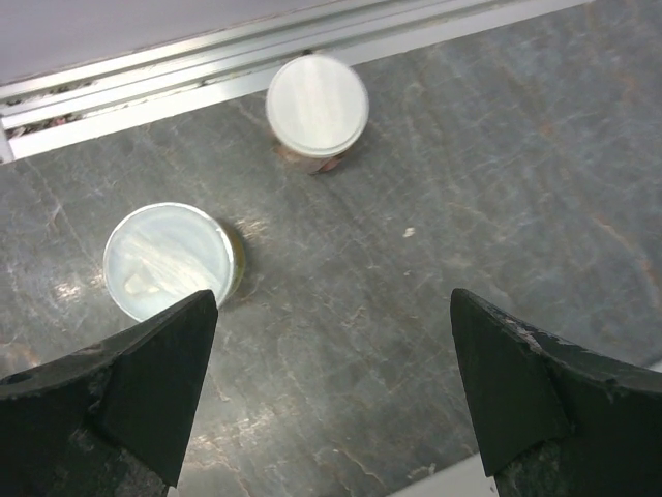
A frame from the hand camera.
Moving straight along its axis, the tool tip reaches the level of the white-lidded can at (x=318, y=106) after 15.6 centimetres.
